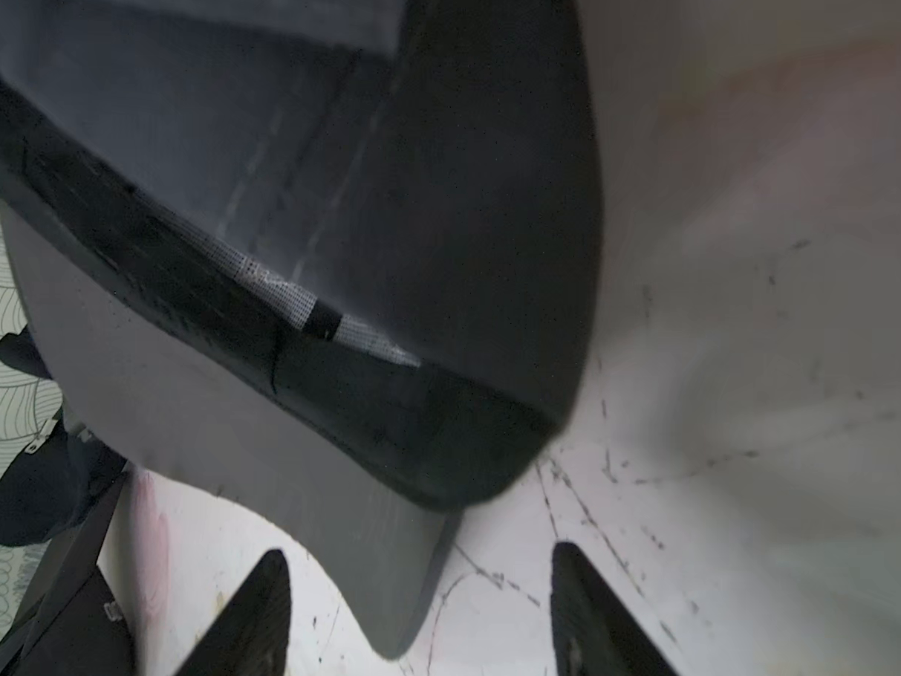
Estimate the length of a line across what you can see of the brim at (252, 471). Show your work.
Physical size ≈ 16.5 cm
Edges: (30, 319), (433, 595)
Size in the image = √((433 - 30)² + (595 - 319)²) = 488 px
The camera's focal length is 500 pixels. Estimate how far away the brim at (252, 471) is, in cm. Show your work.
Distance from the camera = focal length × physical size / size in the image = 500 × 16.5 / 488 = 16.9 cm
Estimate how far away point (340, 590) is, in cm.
18.5
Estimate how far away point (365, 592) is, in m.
0.173
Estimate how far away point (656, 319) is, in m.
0.112
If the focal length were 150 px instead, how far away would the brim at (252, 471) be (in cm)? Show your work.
Distance from the camera = focal length × physical size / size in the image = 150 × 16.5 / 488 = 5.1 cm
